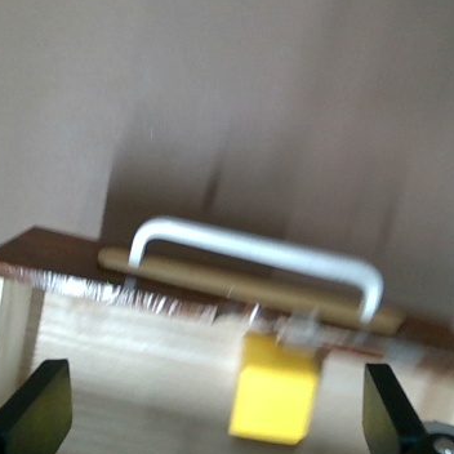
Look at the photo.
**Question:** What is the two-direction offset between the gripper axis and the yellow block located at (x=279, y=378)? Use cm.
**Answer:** It's 3 centimeters to the right and 8 centimeters down.

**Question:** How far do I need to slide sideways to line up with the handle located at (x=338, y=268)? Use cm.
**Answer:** Close to 7 centimeters to the right.

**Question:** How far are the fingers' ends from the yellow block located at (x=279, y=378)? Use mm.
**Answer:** Roughly 188 millimeters.

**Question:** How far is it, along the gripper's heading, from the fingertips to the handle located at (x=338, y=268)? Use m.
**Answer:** Estimated 0.17 meters.

